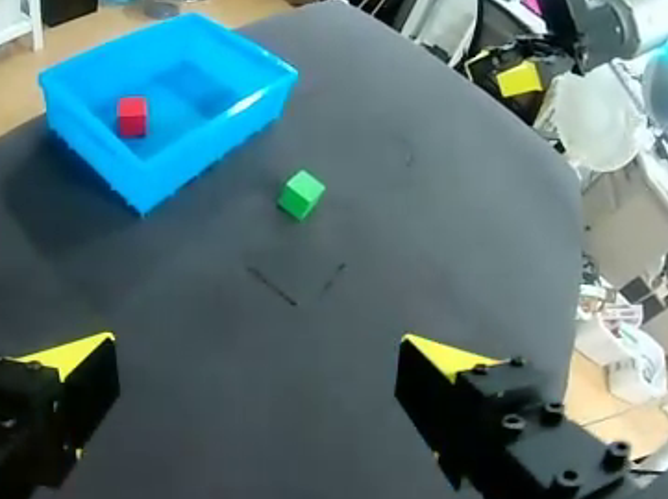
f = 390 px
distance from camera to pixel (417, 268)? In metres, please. 0.405 metres
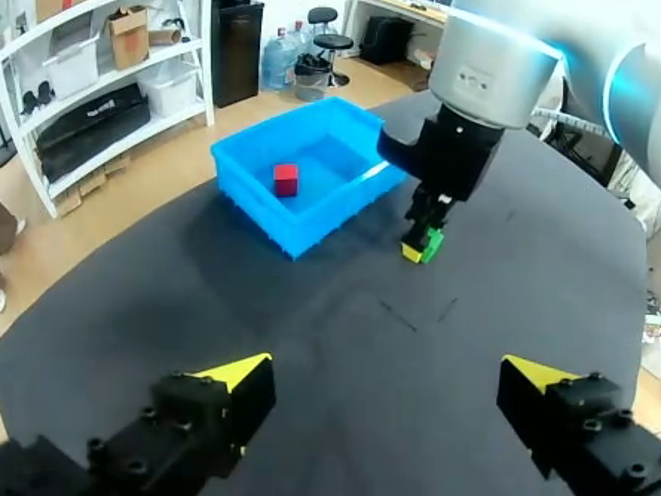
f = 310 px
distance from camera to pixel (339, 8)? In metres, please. 2.043 metres
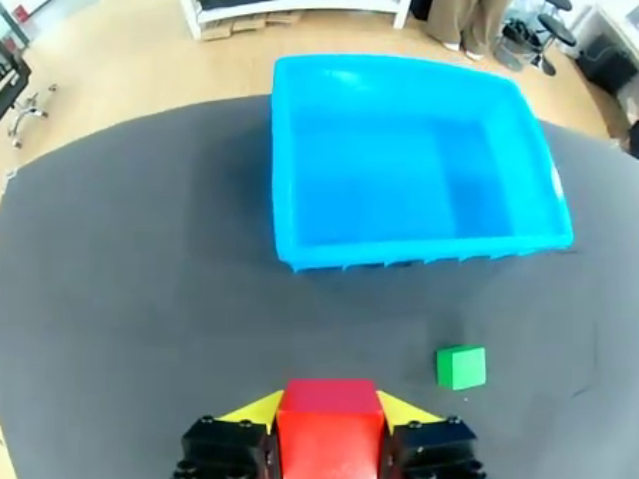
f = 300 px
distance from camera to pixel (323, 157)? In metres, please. 0.256 metres
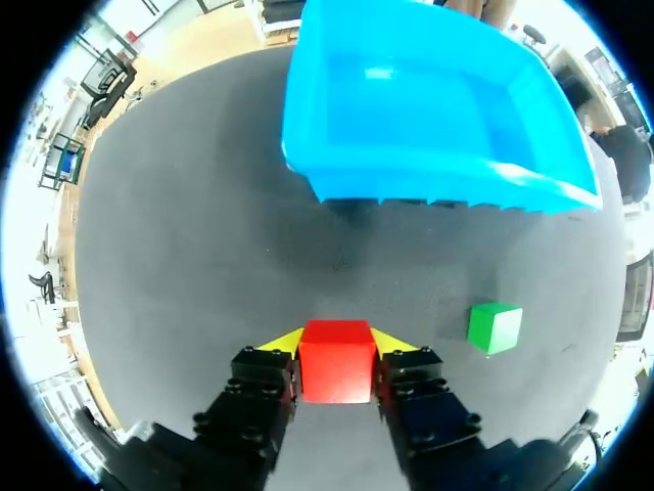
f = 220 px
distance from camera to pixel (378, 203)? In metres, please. 0.135 metres
